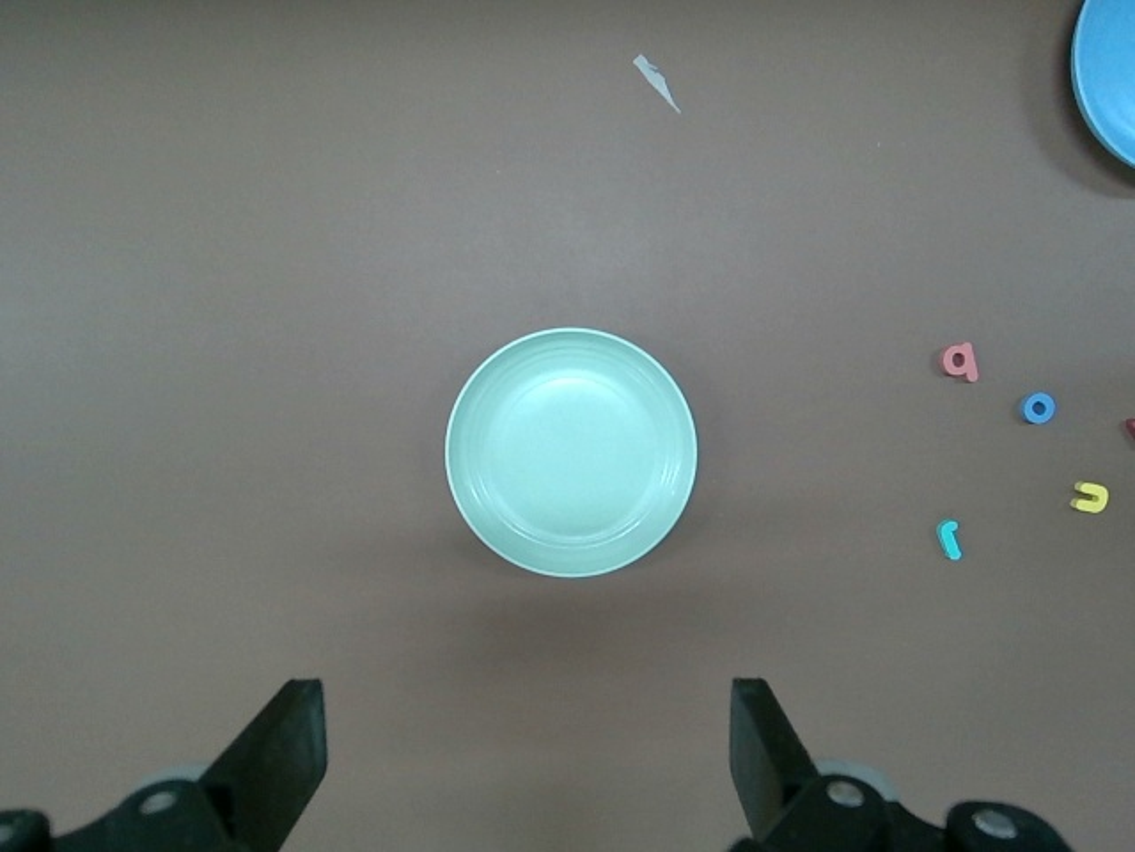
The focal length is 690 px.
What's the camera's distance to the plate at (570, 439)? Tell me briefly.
About 557 mm from the camera.
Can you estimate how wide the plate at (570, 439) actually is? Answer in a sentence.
I'd put it at 196 mm.
